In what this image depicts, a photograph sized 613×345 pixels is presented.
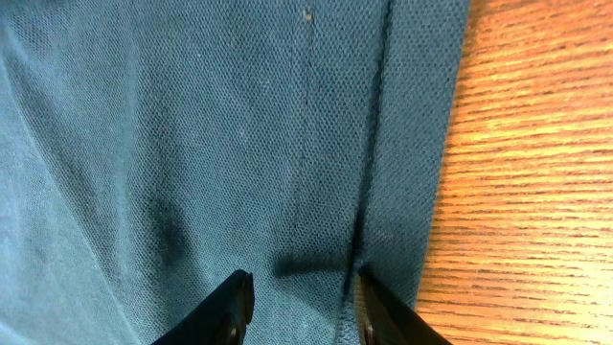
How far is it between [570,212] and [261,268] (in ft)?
0.288

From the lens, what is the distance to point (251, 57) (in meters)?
0.089

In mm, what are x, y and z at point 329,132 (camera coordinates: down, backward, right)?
(-11, -86, 7)

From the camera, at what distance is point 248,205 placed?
0.102 metres

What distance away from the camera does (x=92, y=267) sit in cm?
14.5

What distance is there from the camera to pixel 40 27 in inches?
4.55

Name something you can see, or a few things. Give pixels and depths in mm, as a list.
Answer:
- stitched hem [412, 144]: 81 mm

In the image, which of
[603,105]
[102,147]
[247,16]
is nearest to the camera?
[603,105]

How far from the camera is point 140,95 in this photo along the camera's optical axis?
10.6 centimetres

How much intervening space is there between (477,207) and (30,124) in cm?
17.1

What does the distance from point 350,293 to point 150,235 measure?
0.080 metres

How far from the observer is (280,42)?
0.279 ft

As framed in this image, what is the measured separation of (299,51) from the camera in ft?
0.274

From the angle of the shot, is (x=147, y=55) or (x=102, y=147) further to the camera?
(x=102, y=147)

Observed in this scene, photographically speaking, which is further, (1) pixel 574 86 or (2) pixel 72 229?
(2) pixel 72 229

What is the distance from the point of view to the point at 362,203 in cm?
8.8

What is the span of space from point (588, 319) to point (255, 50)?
4.40 inches

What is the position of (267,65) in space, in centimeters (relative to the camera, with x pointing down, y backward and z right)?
(-3.0, -8.8, -1.0)
